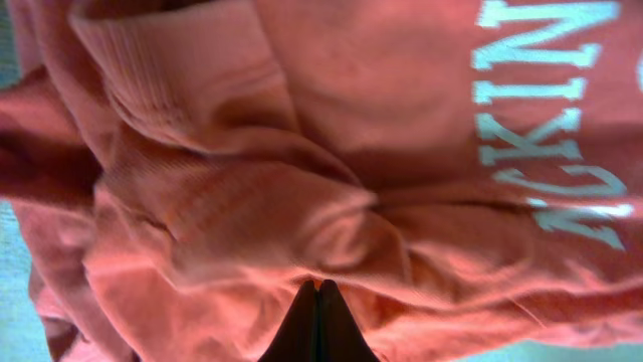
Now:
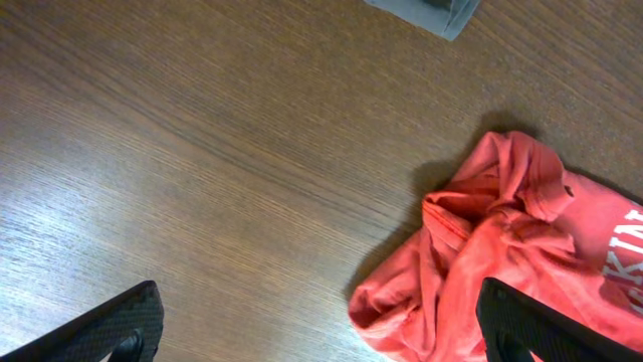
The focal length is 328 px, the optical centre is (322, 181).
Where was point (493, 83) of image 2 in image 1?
out of view
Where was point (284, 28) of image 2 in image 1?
out of view
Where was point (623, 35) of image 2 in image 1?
out of view
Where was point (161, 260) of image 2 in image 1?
out of view
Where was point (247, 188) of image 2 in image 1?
out of view
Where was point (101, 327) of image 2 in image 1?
on the gripper
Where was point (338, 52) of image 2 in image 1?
out of view
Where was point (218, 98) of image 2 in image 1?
out of view
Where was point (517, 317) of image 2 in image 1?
on the gripper
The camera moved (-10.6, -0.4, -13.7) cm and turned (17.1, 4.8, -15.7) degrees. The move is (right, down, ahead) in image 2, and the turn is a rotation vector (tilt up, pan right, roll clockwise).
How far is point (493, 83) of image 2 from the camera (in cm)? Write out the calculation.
In image 1: out of view, so can't triangulate
Depth ≈ 23.7 cm
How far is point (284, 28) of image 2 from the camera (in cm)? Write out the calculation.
In image 1: out of view, so can't triangulate
Depth ≈ 22.1 cm
